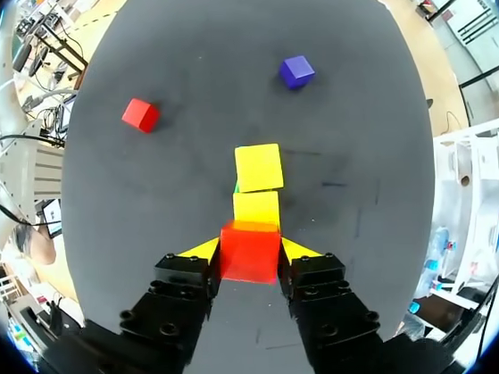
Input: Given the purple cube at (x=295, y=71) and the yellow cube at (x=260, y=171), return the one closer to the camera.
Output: The yellow cube is closer to the camera.
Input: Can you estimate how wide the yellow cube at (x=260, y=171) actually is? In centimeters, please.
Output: Probably around 3.0 cm.
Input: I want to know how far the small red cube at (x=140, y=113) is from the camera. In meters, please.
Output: Depth: 0.176 m.
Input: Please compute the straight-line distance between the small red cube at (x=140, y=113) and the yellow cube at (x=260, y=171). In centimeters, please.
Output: My estimate is 15.6 cm.
